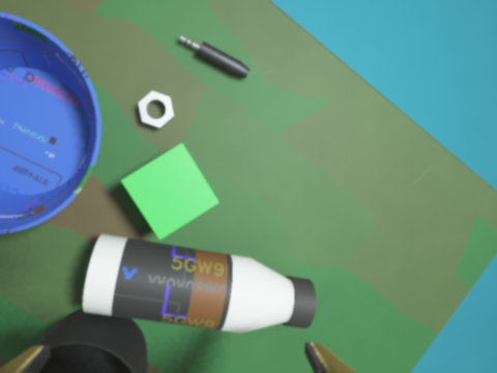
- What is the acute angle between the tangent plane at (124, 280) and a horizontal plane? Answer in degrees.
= 14
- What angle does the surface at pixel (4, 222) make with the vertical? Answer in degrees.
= 15
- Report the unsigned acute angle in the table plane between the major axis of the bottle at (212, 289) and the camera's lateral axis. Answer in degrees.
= 11
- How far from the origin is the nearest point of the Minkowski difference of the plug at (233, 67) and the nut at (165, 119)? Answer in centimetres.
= 3.2
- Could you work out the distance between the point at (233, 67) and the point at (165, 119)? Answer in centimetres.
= 5.3
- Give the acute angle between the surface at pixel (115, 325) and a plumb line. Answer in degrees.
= 3
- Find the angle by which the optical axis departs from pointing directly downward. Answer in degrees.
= 12
